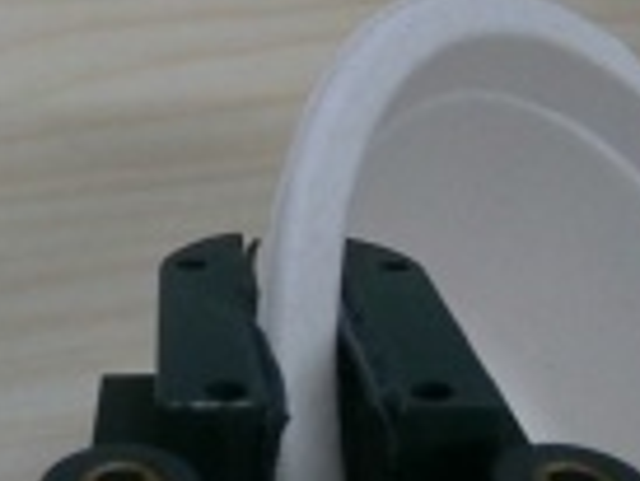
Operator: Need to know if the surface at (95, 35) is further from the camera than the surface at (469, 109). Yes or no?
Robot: yes
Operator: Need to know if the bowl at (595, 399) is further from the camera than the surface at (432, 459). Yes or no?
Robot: yes
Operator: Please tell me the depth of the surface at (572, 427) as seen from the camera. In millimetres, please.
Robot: 196
